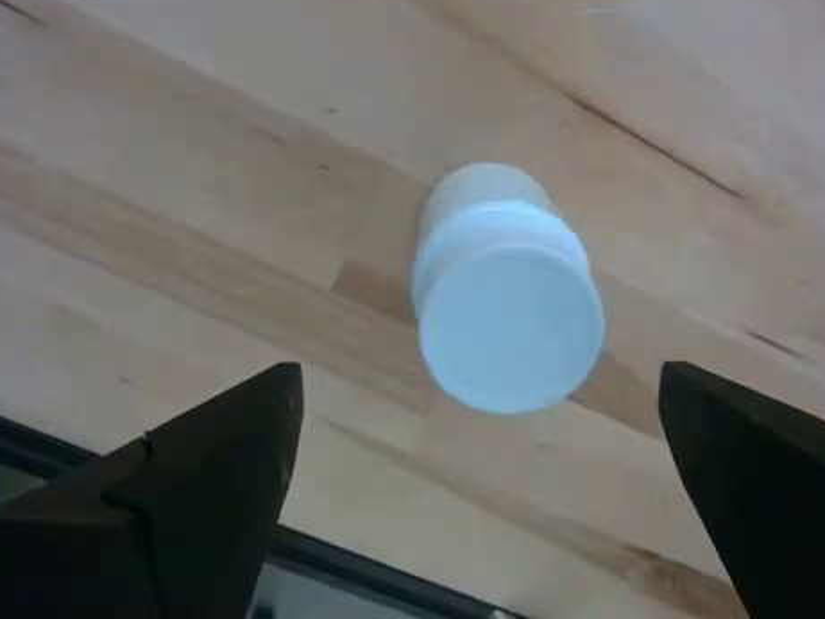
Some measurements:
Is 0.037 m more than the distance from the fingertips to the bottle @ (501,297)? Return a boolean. true
